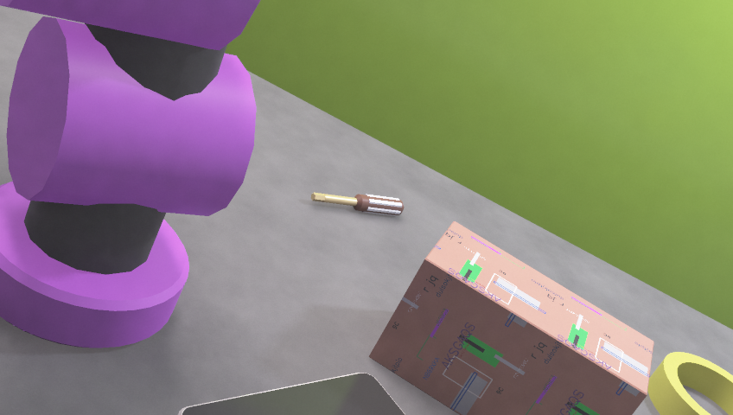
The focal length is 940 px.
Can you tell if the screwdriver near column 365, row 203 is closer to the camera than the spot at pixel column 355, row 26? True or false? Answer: True.
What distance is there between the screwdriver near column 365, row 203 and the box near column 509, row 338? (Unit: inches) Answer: 9.3 in.
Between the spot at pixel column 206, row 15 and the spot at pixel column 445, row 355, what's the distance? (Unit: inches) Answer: 11.1 in.
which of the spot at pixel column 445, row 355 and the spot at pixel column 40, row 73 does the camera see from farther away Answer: The spot at pixel column 445, row 355.
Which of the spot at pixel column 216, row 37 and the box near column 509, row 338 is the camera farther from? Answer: The box near column 509, row 338.
